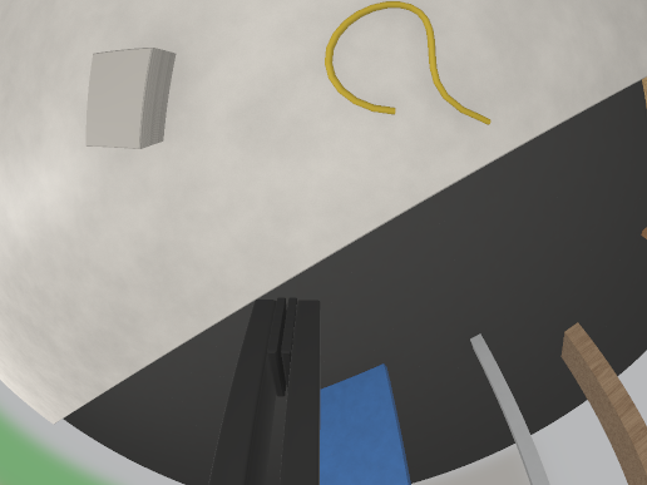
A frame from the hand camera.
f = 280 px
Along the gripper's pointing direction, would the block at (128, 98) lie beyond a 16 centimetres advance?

no

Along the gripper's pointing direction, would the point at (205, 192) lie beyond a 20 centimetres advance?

no

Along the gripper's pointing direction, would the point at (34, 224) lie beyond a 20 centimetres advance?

no

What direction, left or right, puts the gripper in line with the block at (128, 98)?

left

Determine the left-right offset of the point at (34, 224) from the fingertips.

left: 302 millimetres

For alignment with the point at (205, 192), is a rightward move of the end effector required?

no

